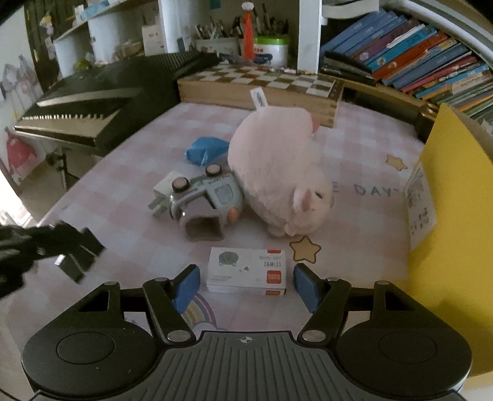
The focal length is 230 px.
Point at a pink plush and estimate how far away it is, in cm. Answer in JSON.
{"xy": [277, 182], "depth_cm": 16.4}
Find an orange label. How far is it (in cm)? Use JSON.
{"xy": [274, 277], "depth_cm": 15.1}
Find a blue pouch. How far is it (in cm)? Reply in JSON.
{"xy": [206, 150], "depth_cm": 23.7}
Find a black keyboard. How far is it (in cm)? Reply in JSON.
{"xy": [92, 105], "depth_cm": 42.0}
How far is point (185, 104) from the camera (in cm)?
38.6
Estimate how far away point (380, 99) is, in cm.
38.8
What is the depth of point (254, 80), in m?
0.336
